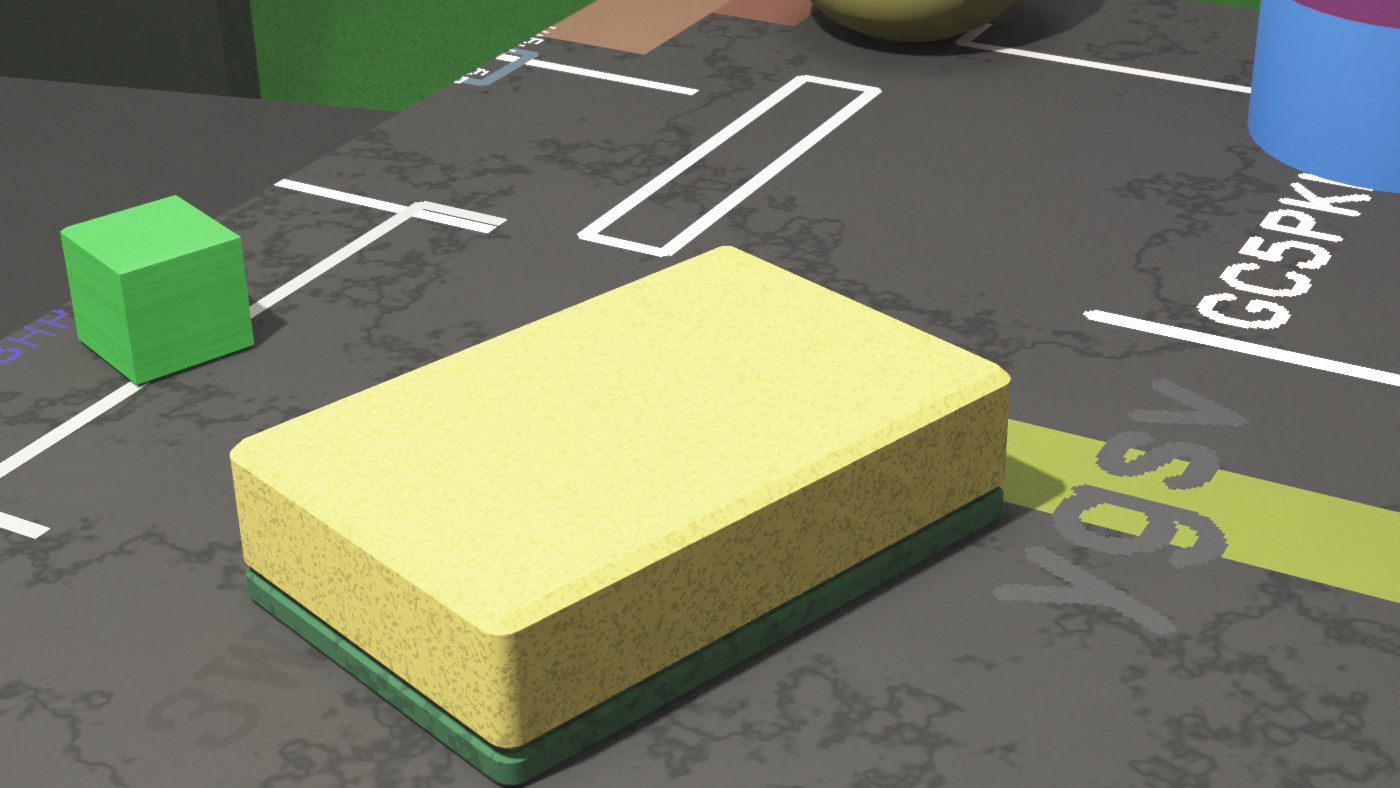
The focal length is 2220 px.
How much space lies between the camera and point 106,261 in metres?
0.438

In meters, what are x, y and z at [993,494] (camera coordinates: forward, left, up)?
(0.395, -0.052, -0.018)

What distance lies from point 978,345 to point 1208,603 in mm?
99

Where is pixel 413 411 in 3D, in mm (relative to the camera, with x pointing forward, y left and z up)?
(374, 48, -3)

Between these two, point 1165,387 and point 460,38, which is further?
point 460,38

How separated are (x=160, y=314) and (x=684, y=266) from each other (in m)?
0.107

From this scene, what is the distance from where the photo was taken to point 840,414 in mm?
371

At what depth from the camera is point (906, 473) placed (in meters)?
0.373

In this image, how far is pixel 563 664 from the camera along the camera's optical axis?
33.0cm

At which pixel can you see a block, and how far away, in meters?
[158,289], 0.441 meters

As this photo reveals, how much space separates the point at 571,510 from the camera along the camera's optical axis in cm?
34.6

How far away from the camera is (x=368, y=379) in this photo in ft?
1.472

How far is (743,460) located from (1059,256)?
0.525 ft

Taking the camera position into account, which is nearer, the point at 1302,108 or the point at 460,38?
the point at 1302,108

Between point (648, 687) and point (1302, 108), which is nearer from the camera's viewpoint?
point (648, 687)

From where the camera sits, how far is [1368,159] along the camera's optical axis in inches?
20.53

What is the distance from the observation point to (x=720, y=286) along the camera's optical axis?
0.415 meters

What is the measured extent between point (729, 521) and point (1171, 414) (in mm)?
123
